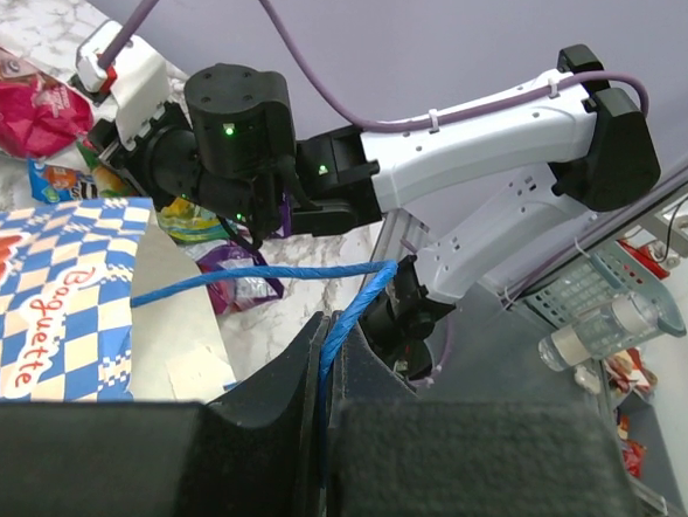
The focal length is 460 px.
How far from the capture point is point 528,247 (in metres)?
0.837

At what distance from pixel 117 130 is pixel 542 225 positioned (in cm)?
39.0

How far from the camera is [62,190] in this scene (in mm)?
488

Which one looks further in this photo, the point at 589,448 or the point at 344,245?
the point at 344,245

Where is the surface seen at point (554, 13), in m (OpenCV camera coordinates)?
(0.284, -0.330, 0.611)

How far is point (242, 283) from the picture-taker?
53.1cm

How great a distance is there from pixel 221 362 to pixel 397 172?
0.723 ft

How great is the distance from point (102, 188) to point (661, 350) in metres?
3.051

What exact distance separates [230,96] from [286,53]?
1.614 ft

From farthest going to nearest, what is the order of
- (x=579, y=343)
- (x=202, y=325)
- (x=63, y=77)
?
(x=579, y=343), (x=63, y=77), (x=202, y=325)

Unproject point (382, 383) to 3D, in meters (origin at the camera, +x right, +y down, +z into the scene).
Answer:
(0.007, 0.023, 0.086)

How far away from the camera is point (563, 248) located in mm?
807

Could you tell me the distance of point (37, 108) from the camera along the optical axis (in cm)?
51.5

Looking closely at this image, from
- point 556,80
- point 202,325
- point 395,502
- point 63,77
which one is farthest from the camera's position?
point 63,77

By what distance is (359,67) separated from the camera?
72.6cm

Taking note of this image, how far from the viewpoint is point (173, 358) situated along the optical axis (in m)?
0.388

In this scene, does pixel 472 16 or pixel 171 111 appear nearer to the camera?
pixel 171 111

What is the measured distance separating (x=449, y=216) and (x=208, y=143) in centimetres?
61.4

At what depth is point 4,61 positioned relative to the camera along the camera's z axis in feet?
1.639

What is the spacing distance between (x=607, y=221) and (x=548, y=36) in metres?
0.313

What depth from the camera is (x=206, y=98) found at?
30.4 centimetres

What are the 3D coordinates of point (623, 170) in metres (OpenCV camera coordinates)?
(0.234, -0.074, 0.376)

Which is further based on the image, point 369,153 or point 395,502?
point 369,153
